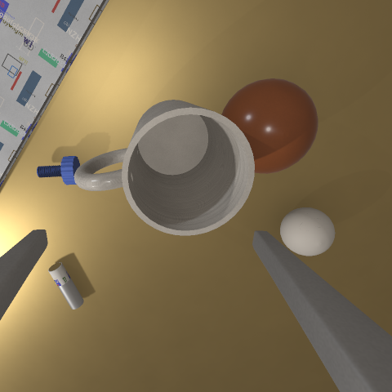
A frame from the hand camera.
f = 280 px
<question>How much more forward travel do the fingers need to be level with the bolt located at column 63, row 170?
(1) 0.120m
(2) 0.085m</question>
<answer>(1) 0.120m</answer>
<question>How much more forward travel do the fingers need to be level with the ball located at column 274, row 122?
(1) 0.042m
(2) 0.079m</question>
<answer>(2) 0.079m</answer>
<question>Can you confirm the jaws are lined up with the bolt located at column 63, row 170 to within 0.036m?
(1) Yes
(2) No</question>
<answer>(2) No</answer>
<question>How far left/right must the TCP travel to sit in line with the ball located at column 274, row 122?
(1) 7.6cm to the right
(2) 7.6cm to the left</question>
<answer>(1) 7.6cm to the right</answer>
